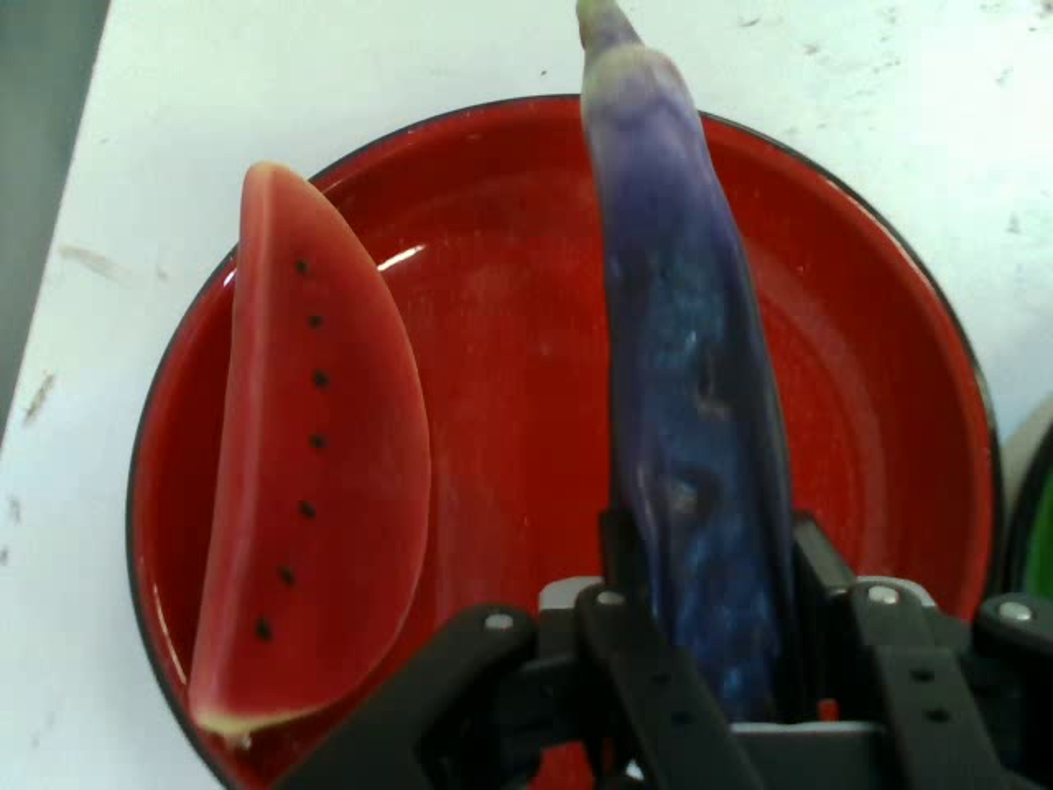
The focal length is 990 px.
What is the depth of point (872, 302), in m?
0.30
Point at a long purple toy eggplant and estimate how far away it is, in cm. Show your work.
Pixel: (691, 428)
Opposite edges: (613, 364), (767, 353)
Apparent size = √((767 - 613)² + (364 - 353)²) = 154 px
True size ≈ 2.6 cm
Distance from the camera = focal length · true size / apparent size = 990 · 2.6 / 154 = 16.7 cm
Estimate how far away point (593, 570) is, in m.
0.30
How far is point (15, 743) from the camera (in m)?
0.31
